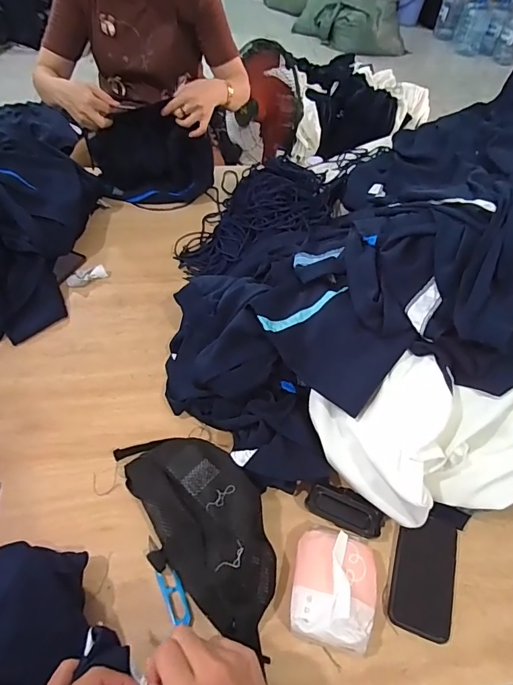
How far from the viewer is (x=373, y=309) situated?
2.032ft

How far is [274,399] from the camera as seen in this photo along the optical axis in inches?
25.84

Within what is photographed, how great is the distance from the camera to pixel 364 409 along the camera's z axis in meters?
0.596

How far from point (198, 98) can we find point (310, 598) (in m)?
0.954

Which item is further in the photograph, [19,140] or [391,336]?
[19,140]

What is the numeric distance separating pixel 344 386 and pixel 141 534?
349 mm

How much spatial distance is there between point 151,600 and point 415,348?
480 mm

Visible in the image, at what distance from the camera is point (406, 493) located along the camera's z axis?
53.9cm

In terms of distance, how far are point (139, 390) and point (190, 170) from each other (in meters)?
0.590

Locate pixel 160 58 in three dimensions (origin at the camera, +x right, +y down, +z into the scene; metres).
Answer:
(-0.247, -0.730, 1.094)

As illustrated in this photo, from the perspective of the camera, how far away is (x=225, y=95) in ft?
3.255

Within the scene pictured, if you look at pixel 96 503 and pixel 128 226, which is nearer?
pixel 96 503

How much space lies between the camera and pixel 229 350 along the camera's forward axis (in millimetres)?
637

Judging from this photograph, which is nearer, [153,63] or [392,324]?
[392,324]

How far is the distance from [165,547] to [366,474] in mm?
292

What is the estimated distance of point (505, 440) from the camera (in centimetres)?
58.6

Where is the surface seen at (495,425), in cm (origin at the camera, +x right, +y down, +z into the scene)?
(32.8, 11.4, 58.4)

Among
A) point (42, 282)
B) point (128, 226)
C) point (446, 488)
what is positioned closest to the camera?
point (446, 488)

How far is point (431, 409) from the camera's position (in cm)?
55.6

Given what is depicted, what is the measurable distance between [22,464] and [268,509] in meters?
0.375

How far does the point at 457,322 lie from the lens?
0.567 meters

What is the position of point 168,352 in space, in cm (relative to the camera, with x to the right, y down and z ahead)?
(-16.3, 1.8, 79.1)

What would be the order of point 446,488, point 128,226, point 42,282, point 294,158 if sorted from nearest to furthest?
1. point 446,488
2. point 42,282
3. point 128,226
4. point 294,158
